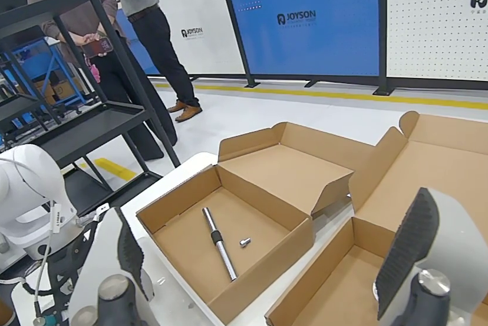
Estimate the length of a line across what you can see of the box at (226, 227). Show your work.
True size ≈ 21.6 cm
Edge pixels: (178, 272), (266, 191)
Size in pixels = √((266 - 178)² + (272 - 191)²) = 120 px
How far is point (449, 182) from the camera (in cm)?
43.9
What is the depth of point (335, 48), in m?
2.170
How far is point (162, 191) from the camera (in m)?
0.718
